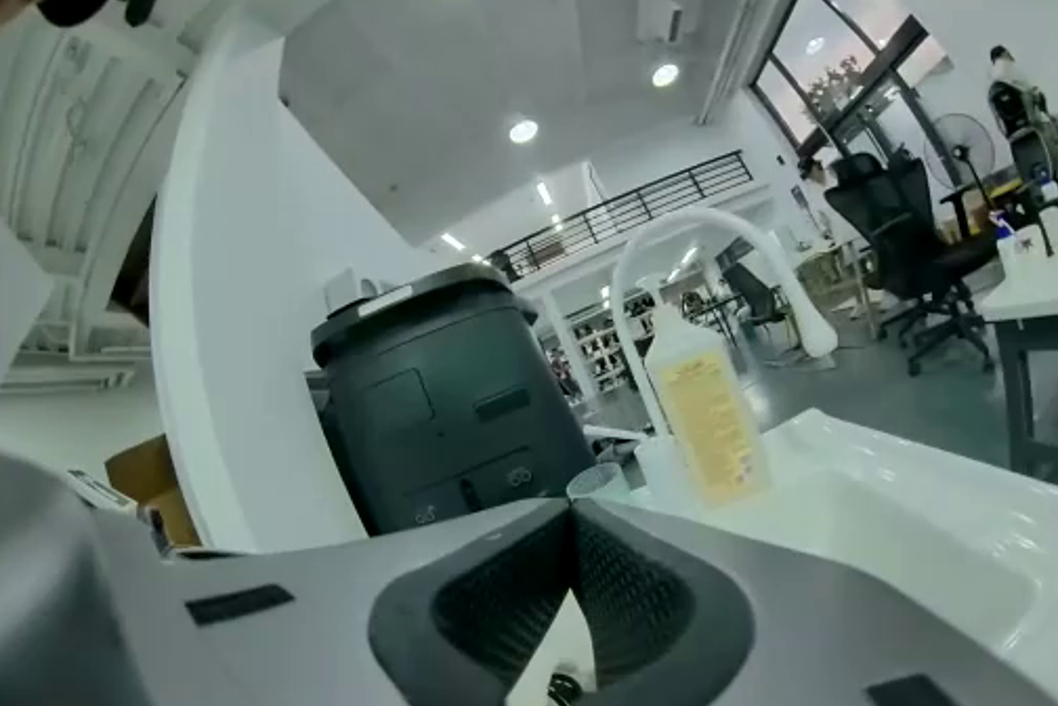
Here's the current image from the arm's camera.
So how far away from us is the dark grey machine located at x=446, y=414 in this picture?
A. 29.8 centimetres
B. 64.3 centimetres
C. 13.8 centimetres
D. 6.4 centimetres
B
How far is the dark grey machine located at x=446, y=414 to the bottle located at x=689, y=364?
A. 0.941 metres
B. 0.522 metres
B
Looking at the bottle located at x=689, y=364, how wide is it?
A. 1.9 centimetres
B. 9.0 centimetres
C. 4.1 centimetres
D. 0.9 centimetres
B
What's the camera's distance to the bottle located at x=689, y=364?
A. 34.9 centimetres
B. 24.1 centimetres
A
